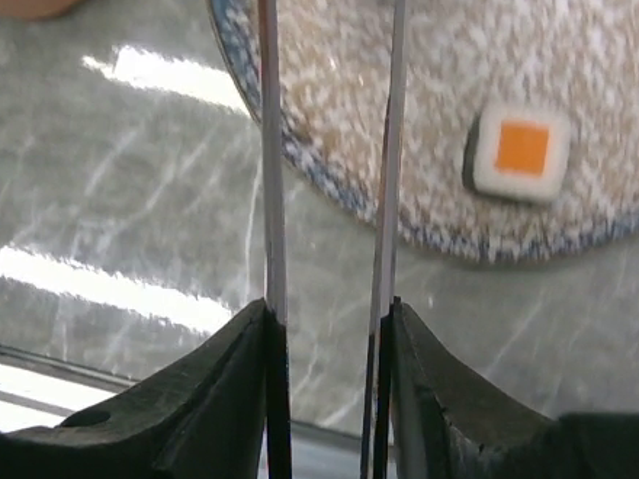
Prompt: Tell me the distance from the viewpoint to the plate at (629,76). (in inches) Answer in JSON.
Response: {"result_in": 10.3}

Prompt: Determine whether the spot at (298,320) is located at a distance greater than 7 inches from the camera. Answer in JSON.
Response: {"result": true}

Prompt: From where the camera is, is the spot at (260,375) the more distant one compared to the spot at (208,18)? Answer in JSON.
Response: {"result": false}

Prompt: What's the z-distance of the spot at (574,308) from the camera? (in inches) Answer in JSON.
Response: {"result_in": 10.8}

Prompt: If you measured straight from the plate at (629,76) to the spot at (208,18) with a ruler, what would you get? (in inches) Answer in JSON.
Response: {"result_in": 7.9}

Prompt: Tell me the distance from the viewpoint to the spot at (12,256). (in inches) Answer in JSON.
Response: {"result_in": 11.1}

